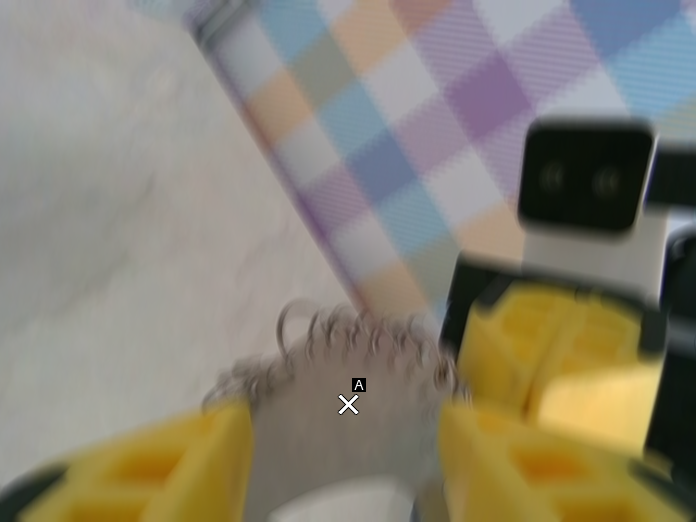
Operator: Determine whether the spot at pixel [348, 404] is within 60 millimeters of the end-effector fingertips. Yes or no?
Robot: Yes.
